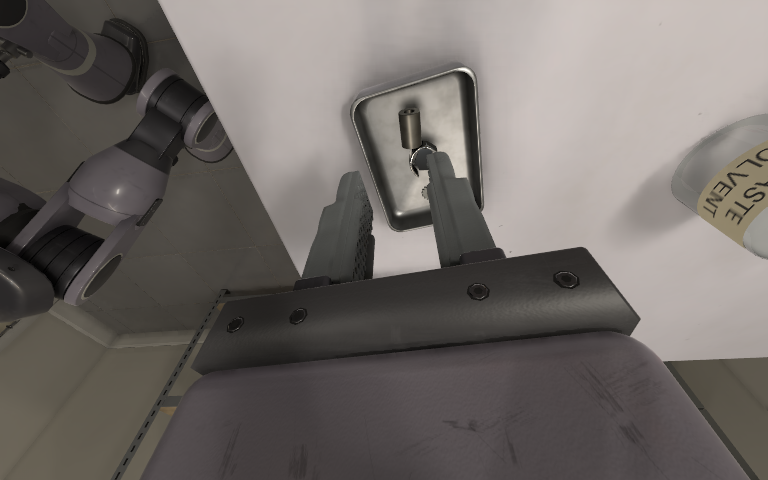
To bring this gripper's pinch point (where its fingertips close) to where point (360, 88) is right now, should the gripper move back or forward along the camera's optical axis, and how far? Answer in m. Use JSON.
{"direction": "forward", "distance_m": 0.048}

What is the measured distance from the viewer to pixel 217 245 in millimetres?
1331

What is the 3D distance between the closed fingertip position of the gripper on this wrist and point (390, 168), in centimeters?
9.2

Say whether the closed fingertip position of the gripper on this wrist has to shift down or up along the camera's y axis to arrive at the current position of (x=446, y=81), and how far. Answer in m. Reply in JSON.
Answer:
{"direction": "up", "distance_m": 0.081}

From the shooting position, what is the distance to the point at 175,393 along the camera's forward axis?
5.108 feet

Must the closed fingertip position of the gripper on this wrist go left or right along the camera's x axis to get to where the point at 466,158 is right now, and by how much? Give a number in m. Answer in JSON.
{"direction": "right", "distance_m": 0.061}

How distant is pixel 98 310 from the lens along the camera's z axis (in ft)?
5.678

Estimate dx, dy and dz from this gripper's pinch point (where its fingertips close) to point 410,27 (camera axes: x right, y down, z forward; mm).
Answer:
(9, -105, 24)

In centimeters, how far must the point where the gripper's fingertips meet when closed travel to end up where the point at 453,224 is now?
6.5

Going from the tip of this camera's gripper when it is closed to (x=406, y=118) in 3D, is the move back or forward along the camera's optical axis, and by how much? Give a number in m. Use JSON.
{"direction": "forward", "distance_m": 0.044}

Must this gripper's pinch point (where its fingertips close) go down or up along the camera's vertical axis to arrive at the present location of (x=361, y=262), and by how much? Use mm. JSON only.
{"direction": "down", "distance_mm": 39}

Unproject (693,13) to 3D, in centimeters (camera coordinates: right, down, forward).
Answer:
(18.9, -13.8, 16.8)

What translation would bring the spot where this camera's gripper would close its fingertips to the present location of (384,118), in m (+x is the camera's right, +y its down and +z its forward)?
(-0.007, -0.062, 0.059)

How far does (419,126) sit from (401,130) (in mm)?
13

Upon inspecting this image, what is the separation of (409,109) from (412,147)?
1.04 inches

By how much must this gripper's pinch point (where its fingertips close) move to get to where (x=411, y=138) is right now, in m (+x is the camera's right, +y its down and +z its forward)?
(0.013, -0.045, 0.052)

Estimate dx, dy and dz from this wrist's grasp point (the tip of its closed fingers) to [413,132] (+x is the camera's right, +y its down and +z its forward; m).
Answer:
(0.014, -0.048, 0.050)

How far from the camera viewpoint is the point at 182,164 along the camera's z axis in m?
1.051

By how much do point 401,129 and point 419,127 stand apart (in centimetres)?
1.3

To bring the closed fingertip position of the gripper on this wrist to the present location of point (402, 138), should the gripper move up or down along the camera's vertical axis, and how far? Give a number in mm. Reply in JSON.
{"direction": "up", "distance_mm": 46}
